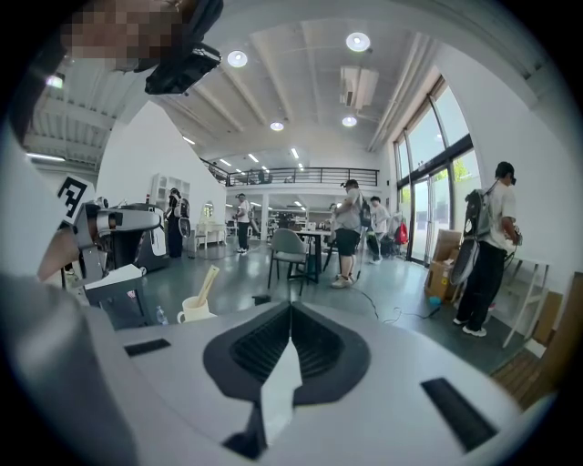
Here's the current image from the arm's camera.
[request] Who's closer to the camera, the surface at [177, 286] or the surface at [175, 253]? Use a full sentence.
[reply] Between the surface at [177, 286] and the surface at [175, 253], the one that comes first in depth is the surface at [177, 286].
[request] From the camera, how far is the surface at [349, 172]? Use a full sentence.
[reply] Looking through the camera, the surface at [349, 172] is about 5.81 m away.
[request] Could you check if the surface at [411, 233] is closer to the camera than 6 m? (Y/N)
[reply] Y
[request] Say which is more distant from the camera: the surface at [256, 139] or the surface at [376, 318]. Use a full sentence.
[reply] In terms of distance to the camera, between the surface at [256, 139] and the surface at [376, 318] the larger belongs to the surface at [256, 139].
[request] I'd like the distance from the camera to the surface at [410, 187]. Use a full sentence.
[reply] The camera is separated from the surface at [410, 187] by 3.38 m.
